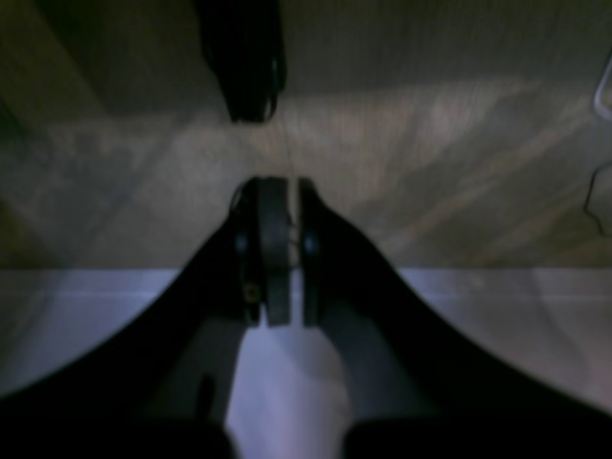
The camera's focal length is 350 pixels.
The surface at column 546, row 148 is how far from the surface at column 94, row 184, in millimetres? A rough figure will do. 1012 millimetres
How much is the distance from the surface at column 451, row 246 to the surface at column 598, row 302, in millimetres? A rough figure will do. 500 millimetres
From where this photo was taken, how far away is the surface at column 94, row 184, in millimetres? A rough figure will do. 842 millimetres
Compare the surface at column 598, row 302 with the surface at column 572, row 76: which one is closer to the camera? the surface at column 572, row 76
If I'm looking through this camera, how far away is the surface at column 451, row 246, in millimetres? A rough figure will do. 1005 millimetres
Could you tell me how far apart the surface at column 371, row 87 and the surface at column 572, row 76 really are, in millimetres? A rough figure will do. 327 millimetres
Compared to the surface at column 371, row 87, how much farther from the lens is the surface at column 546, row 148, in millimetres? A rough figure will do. 96 millimetres
